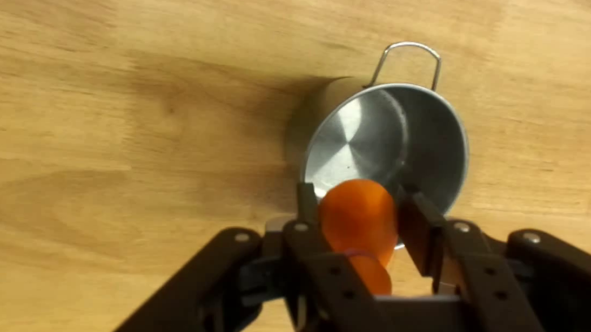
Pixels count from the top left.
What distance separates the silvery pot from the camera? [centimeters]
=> 23.6
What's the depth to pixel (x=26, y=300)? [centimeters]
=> 26.3
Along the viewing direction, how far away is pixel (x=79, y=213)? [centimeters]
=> 25.2
